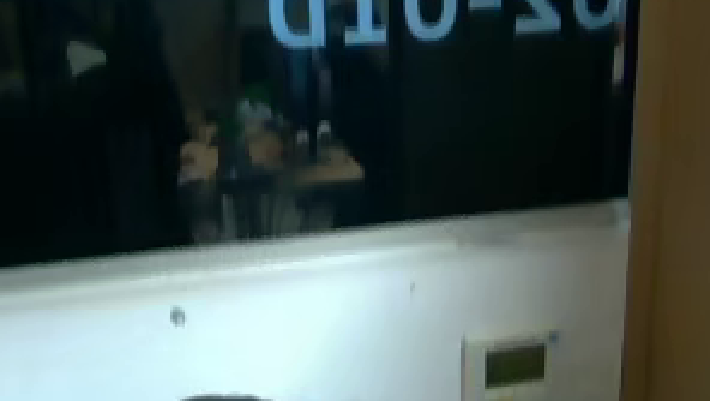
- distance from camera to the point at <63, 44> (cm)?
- 75.6cm
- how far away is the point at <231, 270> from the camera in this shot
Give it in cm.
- 86.3cm
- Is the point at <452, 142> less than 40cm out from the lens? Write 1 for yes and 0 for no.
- 0
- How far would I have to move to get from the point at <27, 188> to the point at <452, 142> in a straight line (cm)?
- 46.6cm
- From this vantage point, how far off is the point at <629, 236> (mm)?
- 981mm
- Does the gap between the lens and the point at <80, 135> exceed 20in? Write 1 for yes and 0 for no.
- 1
